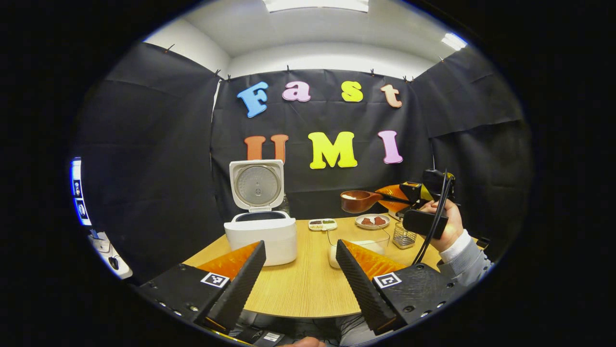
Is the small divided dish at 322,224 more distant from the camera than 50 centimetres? yes
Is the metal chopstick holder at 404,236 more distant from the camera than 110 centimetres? no
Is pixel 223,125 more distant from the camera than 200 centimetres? no
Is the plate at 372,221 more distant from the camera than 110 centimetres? no
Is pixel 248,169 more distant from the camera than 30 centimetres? yes
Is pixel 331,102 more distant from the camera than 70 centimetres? yes
